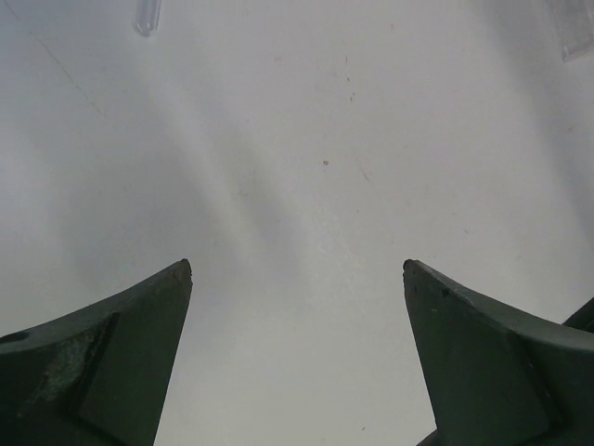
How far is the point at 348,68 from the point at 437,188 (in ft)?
0.413

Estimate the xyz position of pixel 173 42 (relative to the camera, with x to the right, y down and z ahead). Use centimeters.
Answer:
(-8.9, -12.9, 25.2)

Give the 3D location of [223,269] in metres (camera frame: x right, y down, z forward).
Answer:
(-0.055, 0.032, 0.261)

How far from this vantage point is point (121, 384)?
0.300 feet

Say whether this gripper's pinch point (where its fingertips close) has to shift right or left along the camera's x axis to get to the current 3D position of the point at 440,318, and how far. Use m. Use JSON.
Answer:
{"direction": "right", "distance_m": 0.044}

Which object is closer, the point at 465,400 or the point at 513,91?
the point at 465,400

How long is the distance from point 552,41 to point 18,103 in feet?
1.498

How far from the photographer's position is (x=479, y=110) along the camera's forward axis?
1.075 ft

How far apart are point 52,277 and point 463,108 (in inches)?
13.69

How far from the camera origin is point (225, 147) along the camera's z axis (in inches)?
10.32

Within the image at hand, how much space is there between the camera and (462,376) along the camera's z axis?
0.311 feet

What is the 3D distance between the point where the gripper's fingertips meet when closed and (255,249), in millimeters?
123

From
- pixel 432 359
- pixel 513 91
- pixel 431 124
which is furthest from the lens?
pixel 513 91

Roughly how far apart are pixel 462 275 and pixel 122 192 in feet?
0.933

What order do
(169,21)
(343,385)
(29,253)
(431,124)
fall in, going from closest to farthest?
1. (29,253)
2. (169,21)
3. (343,385)
4. (431,124)

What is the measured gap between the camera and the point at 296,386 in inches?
10.91

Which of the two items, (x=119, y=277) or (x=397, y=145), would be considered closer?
(x=119, y=277)

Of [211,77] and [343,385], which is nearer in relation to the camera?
[211,77]

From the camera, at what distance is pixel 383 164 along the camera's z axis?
0.299 metres

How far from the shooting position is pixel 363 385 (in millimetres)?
294

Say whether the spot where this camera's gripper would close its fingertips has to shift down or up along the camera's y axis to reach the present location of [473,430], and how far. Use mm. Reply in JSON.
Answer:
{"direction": "down", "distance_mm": 34}

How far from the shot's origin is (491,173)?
0.331 m

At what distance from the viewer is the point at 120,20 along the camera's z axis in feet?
0.796

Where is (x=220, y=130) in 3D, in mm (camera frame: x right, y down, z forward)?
(-58, -69, 261)

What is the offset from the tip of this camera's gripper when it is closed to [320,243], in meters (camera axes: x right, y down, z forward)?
(0.018, -0.004, 0.134)

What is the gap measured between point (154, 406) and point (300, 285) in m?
0.172

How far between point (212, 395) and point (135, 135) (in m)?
0.190
